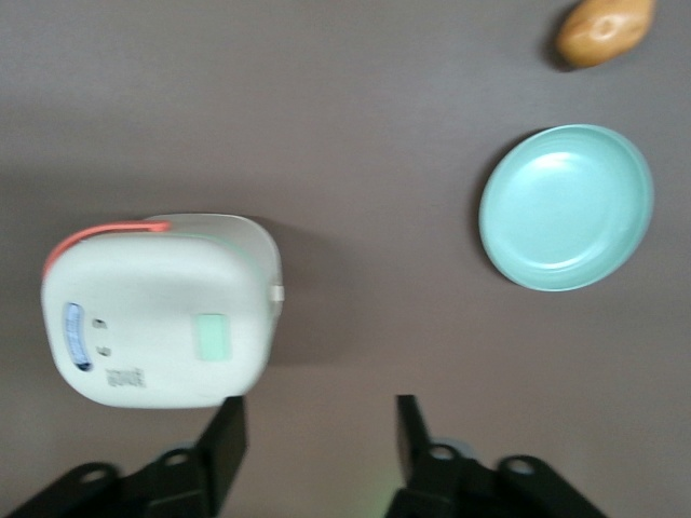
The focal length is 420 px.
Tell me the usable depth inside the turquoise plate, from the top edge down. 0.6 inches
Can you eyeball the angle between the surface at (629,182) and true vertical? 67°
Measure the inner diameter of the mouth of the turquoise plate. 7.5 inches
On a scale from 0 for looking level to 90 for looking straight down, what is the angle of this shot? 75°
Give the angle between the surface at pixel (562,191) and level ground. 1°
